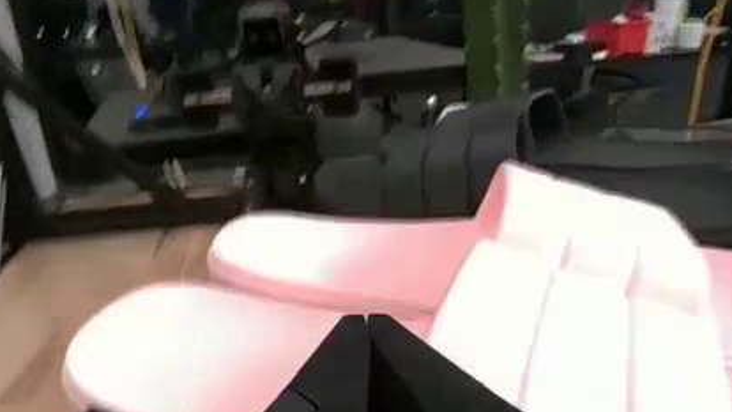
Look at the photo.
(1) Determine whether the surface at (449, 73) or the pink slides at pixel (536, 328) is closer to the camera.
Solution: The pink slides at pixel (536, 328).
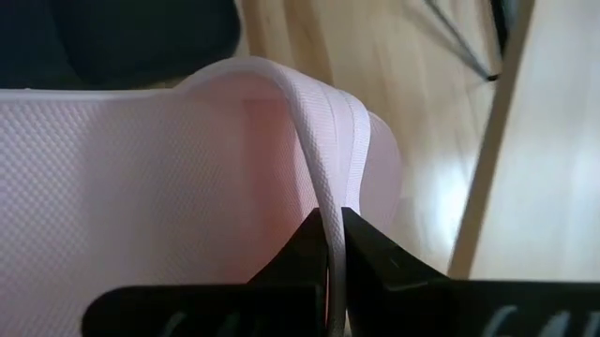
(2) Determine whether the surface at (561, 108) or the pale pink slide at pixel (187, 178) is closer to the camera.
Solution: The pale pink slide at pixel (187, 178).
